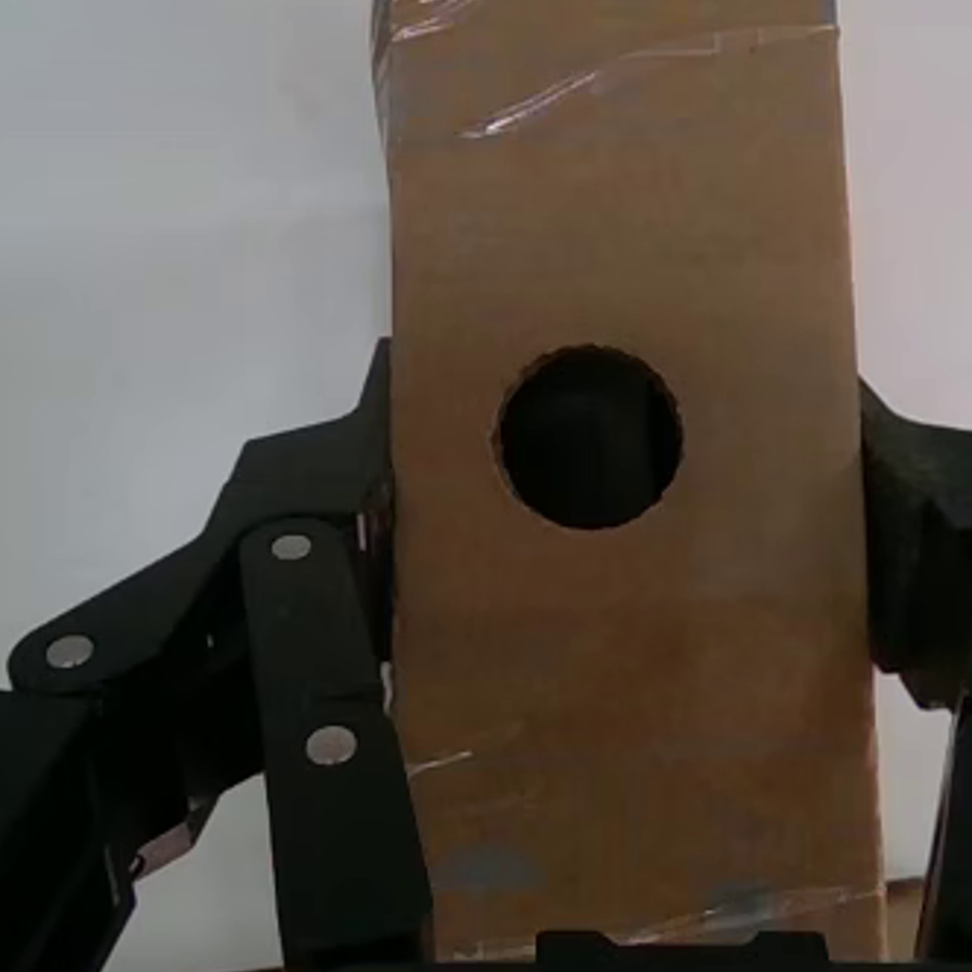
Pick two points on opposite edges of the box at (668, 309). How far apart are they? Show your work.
True size ≈ 5.0 cm
Edges: (392, 323), (851, 301)
Size in pixels = √((851 - 392)² + (323 - 301)²) = 460 px
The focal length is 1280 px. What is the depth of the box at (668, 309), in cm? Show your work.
Distance from the camera = focal length · true size / size in pixels = 1280 · 5.0 / 460 = 13.9 cm
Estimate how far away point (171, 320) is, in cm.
36.5
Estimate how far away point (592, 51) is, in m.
0.14
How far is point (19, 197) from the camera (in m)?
0.37
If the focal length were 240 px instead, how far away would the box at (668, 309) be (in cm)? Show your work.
Distance from the camera = focal length · true size / size in pixels = 240 · 5.0 / 460 = 2.6 cm
